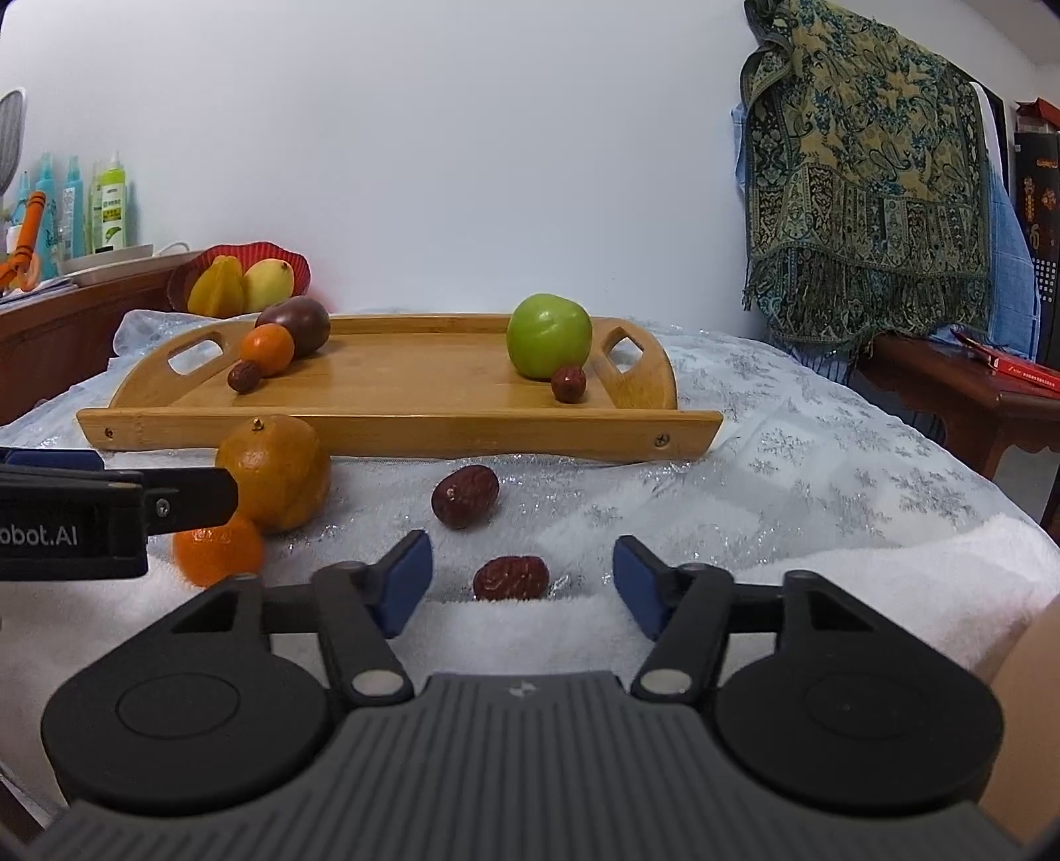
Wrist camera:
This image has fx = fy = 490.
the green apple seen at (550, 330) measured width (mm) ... 57
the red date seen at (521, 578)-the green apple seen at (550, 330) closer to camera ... red date
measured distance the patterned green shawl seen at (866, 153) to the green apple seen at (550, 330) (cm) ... 74.8
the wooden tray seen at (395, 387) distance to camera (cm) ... 31.9
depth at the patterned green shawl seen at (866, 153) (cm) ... 59.5
